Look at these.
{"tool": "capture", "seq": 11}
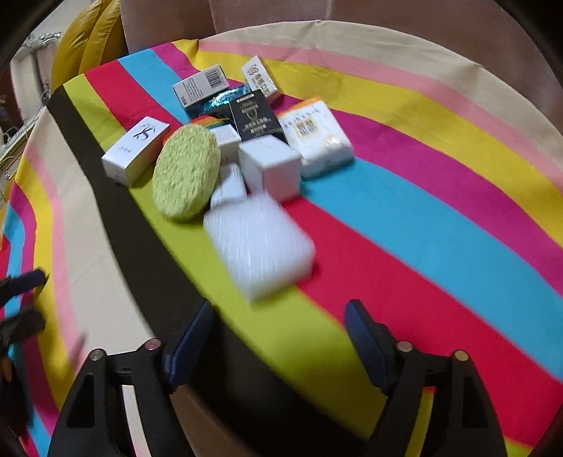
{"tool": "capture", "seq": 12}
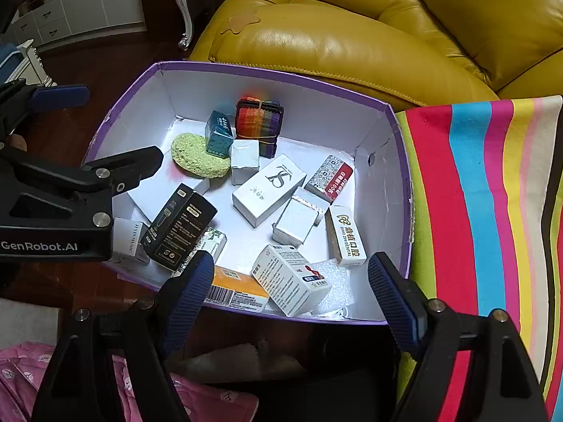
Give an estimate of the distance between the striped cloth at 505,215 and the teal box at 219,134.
about 36.0cm
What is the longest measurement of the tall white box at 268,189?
about 8.5cm
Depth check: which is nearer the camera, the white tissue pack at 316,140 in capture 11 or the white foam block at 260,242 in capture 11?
the white foam block
